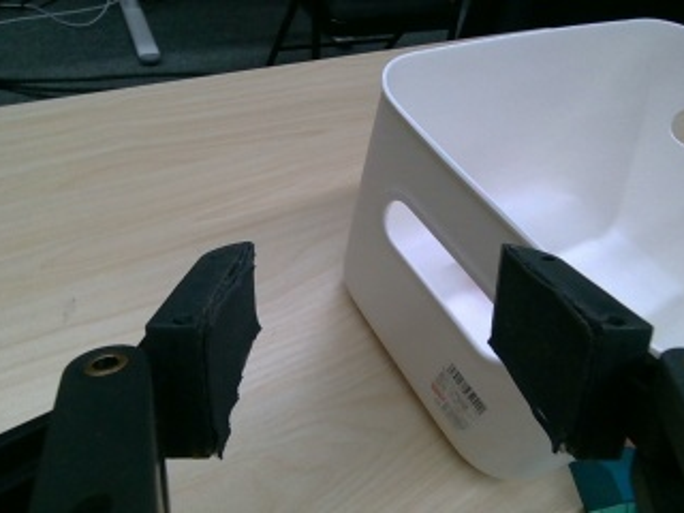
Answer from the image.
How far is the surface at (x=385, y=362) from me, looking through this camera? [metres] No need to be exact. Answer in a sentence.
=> Along the camera's viewing axis, the surface at (x=385, y=362) is 0.28 m out.
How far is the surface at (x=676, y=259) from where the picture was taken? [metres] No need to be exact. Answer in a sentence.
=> The surface at (x=676, y=259) sits 0.35 m from the camera.
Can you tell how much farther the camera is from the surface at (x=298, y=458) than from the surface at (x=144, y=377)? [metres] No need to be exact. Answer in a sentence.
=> Relative to the camera, the surface at (x=298, y=458) is deeper than the surface at (x=144, y=377) by 0.17 m.
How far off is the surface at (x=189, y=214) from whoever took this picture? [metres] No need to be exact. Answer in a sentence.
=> Measured from the camera, the surface at (x=189, y=214) is 0.33 m away.
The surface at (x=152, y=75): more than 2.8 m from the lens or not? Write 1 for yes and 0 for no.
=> 0
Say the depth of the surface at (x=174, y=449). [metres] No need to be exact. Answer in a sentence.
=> The surface at (x=174, y=449) sits 0.08 m from the camera.
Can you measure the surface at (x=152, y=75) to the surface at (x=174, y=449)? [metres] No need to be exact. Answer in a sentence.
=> A string stretched from the surface at (x=152, y=75) to the surface at (x=174, y=449) would measure 1.70 m.
